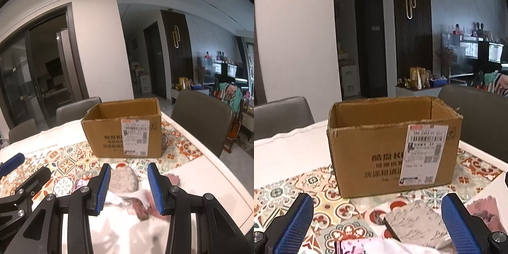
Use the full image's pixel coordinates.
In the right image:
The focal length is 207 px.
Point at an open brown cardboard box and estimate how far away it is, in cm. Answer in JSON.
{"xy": [393, 155], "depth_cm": 35.6}
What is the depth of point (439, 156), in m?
0.372
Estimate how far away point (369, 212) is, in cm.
36.1
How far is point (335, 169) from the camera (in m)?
0.356
